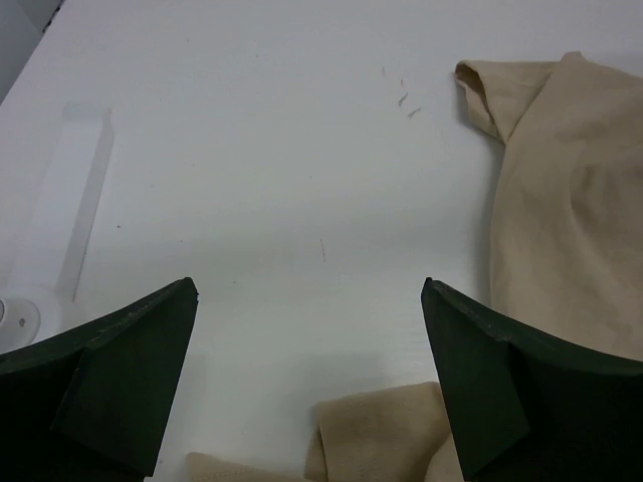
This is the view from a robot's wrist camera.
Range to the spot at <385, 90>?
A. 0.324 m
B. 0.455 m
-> A
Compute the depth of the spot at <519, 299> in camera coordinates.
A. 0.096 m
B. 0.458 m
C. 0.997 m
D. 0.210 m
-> D
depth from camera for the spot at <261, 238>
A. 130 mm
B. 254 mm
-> B
